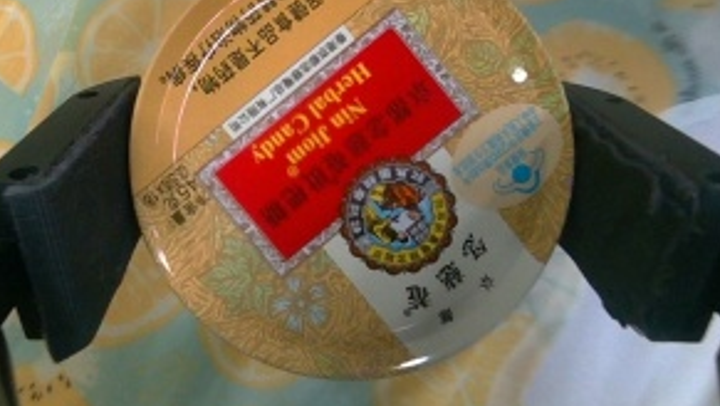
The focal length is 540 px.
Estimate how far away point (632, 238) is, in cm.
7.5
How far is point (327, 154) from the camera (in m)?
0.078
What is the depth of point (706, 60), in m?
0.173
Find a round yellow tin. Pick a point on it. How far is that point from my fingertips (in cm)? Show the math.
Where the fingertips would meet: pixel (330, 140), depth ≈ 10.8 cm
Round yellow tin: pixel (352, 137), depth ≈ 7.8 cm
Forward = object depth - fingertip depth = 7.8 - 10.8 = -3.0 cm
Right of the fingertips ≈ 0.2 cm
Down from the fingertips ≈ 0.1 cm
Straight-line distance = √(forward² + right² + down²) = √((-3.0)² + 0.2² + 0.1²) = 3.0 cm
